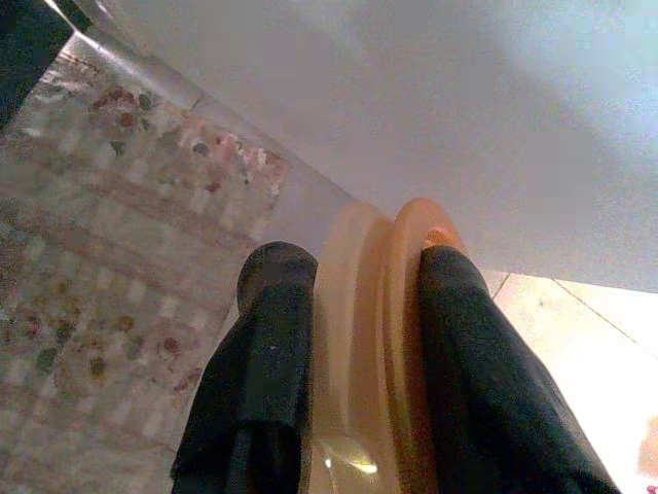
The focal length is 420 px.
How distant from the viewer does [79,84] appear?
0.613m

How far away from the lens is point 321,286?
0.252 ft

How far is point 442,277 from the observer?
0.246ft

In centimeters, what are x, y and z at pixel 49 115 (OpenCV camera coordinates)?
(-41.5, -19.1, 61.1)

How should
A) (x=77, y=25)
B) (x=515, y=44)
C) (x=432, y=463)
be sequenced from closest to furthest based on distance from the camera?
(x=432, y=463) → (x=515, y=44) → (x=77, y=25)

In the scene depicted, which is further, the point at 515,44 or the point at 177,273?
the point at 177,273

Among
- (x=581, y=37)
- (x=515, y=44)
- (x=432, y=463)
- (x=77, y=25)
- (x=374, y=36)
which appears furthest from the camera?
(x=77, y=25)

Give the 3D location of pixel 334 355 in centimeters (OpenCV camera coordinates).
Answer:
(0.0, 1.7, 6.7)

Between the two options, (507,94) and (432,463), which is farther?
(507,94)

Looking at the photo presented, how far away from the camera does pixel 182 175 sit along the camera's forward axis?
0.633 meters

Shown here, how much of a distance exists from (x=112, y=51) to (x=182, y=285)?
36.0cm

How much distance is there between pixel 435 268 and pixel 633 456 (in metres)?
0.897

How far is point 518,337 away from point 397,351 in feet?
0.061

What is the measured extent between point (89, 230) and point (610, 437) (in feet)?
3.022

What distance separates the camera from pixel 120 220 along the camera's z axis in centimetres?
62.6

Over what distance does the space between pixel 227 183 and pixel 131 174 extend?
14.3 cm

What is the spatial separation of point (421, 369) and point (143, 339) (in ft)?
2.158

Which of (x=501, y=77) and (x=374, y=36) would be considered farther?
(x=374, y=36)

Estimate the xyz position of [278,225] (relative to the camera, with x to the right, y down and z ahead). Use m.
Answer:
(-0.085, -0.031, 0.652)

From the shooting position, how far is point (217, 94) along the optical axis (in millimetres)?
591

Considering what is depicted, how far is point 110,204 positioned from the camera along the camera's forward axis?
0.623 m

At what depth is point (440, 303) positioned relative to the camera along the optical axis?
69 mm

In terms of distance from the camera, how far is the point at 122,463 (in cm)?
64.7
